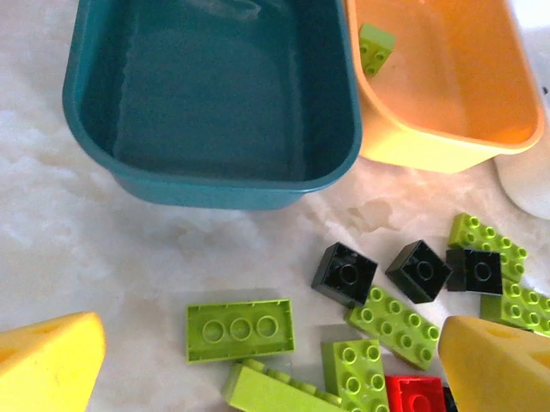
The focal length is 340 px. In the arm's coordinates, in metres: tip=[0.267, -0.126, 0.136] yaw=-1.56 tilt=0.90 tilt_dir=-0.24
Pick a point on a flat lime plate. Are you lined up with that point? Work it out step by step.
Flat lime plate: pixel (241, 329)
Where the gripper would land if it went straight down: (213, 342)
Offset right in the picture ≈ 0.015 m
Offset up in the picture ≈ 0.007 m
Picture right, in the arm's axes = (cos(yaw), sin(yaw)) = (cos(-1.56), sin(-1.56)) = (0.011, -1.000)
Picture up, in the arm's axes = (-sin(yaw), cos(yaw)) = (1.000, 0.011)
Move = offset right × picture right + offset up × picture up = 0.015 × (0.011, -1.000) + 0.007 × (1.000, 0.011) = (0.007, -0.015) m
Goal = tip + move = (0.267, -0.126) + (0.007, -0.015) = (0.274, -0.141) m
Length of the move = √(0.007² + (-0.015)²) = 0.017 m
Lined up (within 0.02 m)? 0.017 < 0.02, so yes
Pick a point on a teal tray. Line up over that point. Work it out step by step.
Teal tray: pixel (215, 94)
Where the gripper would land if it went straight down: (213, 342)
Offset right in the picture ≈ -0.012 m
Offset up in the picture ≈ 0.179 m
Picture right, in the arm's axes = (cos(yaw), sin(yaw)) = (cos(-1.56), sin(-1.56)) = (0.011, -1.000)
Picture up, in the arm's axes = (-sin(yaw), cos(yaw)) = (1.000, 0.011)
Move = offset right × picture right + offset up × picture up = -0.012 × (0.011, -1.000) + 0.179 × (1.000, 0.011) = (0.179, 0.014) m
Goal = tip + move = (0.267, -0.126) + (0.179, 0.014) = (0.446, -0.112) m
Length of the move = √(0.179² + 0.014²) = 0.180 m
Lined up before the move (within 0.02 m)? 0.180 ≥ 0.02, so no
